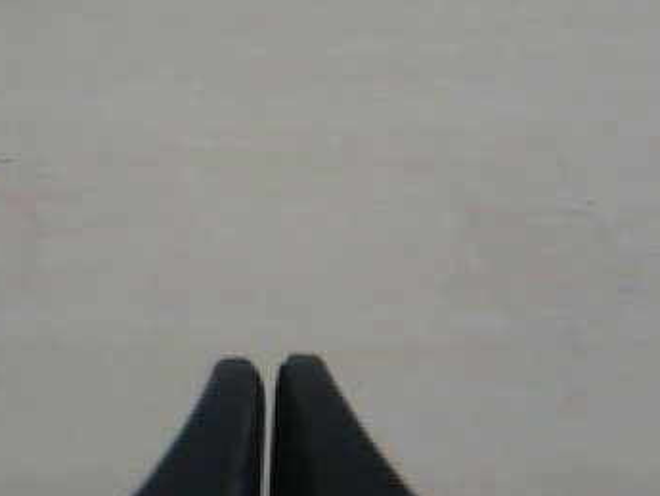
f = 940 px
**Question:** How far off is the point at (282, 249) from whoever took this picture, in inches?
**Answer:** 16.5

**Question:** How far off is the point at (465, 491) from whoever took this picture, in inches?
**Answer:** 12.8

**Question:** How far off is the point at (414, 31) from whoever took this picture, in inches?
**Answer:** 23.3

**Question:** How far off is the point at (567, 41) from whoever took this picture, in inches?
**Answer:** 23.1

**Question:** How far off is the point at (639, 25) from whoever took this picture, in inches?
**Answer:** 23.9

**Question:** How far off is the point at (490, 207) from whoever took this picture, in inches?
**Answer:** 17.6

